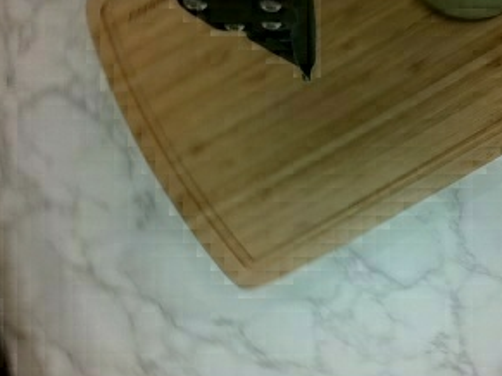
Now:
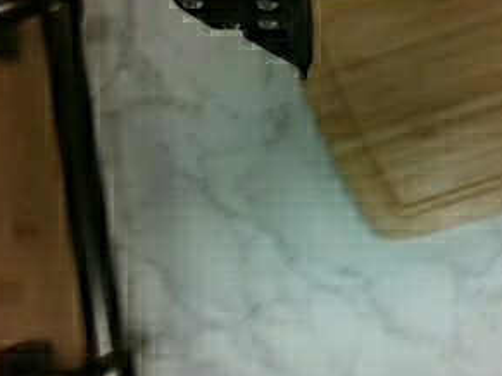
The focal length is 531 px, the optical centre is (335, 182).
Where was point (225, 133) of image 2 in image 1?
[99, 223]
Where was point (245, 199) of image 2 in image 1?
[126, 276]
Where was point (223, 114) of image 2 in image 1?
[95, 206]
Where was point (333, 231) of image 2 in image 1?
[205, 289]
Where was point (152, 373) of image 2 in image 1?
out of view
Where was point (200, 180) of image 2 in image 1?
[85, 266]
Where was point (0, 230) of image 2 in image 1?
out of view
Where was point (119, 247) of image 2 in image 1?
[25, 337]
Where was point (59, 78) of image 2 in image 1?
out of view
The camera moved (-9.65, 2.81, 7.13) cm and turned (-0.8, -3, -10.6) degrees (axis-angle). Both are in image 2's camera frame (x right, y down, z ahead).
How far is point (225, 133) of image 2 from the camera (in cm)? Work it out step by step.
Same point in image 1: (99, 223)
Lens distortion: small
With the camera's turn undone = (99, 223) rotated by (0.8, 3, 10.6) degrees = (129, 174)
Parallax in x = 129 - 225 = -96 px
Pixels from centre = 129 - 335 = -206 px
Depth = (focal length × move right - pixels from centre × move ahead) / parallax = (531 × (-9.65) - (-206) × 7.13) / (-96) = (-5124.15 - (-1468.78)) / (-96) = -3655.37 / (-96) = 38.1 cm
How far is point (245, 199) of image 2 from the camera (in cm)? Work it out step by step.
Same point in image 1: (126, 276)
Lens distortion: small
With the camera's turn undone = (126, 276) rotated by (0.8, 3, 10.6) degrees = (145, 230)
Parallax in x = 145 - 245 = -100 px
Pixels from centre = 145 - 335 = -190 px
Depth = (focal length × move right - pixels from centre × move ahead) / parallax = (531 × (-9.65) - (-190) × 7.13) / (-100) = (-5124.15 - (-1354.7)) / (-100) = -3769.45 / (-100) = 37.7 cm
